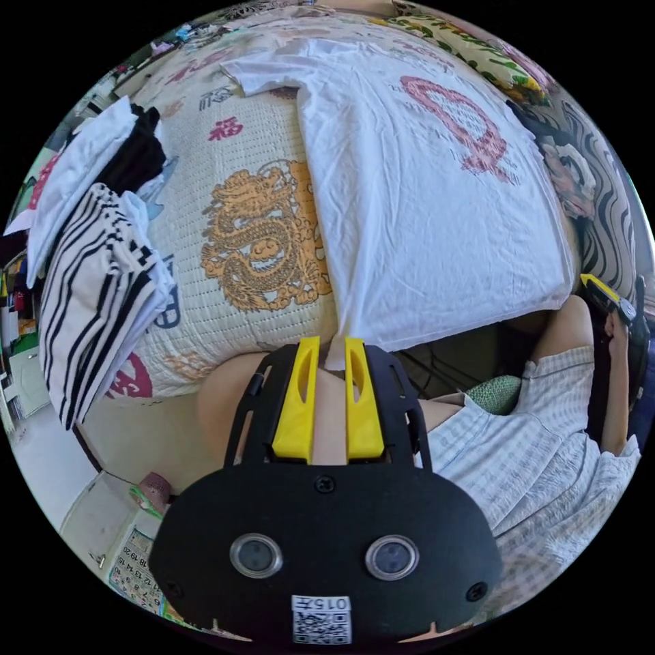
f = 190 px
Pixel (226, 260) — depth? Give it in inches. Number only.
7.7
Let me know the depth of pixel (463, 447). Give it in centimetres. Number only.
19.3
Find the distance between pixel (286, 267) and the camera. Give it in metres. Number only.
0.211
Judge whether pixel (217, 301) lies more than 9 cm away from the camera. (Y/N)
Y
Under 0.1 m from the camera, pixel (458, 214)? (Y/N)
N
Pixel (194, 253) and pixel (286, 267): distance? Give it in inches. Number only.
4.7
